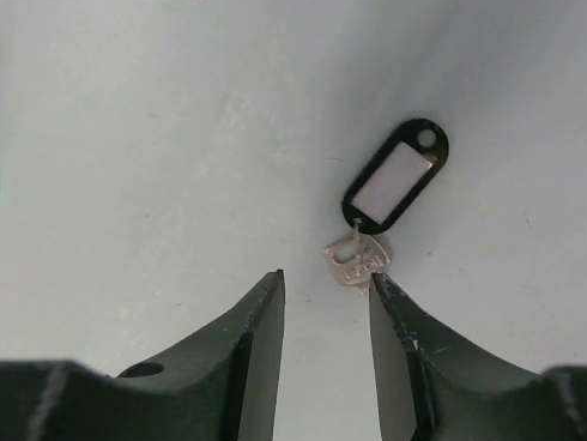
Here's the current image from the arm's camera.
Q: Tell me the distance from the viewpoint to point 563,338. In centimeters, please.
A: 19.0 centimeters
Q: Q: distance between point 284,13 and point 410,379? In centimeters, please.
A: 13.6 centimeters
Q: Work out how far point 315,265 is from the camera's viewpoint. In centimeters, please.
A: 19.8 centimeters
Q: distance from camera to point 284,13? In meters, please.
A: 0.165 meters
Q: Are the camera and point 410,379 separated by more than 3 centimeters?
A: yep
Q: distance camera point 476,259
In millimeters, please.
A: 185 millimeters
